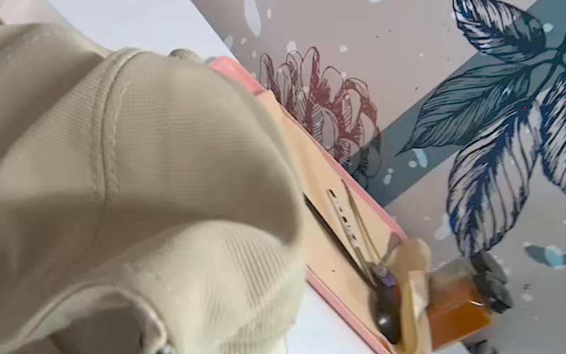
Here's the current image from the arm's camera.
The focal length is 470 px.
Q: whether pixel <496, 275> is farther from the viewer than pixel <445, 194>
Return JSON.
A: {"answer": false}
Q: quick q: pixel <206, 12> under 2 m from the cam? Return JSON.
A: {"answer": true}
Q: farther from camera: pixel <407, 92> or pixel <393, 319>? Return JSON.
A: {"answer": "pixel <407, 92>"}
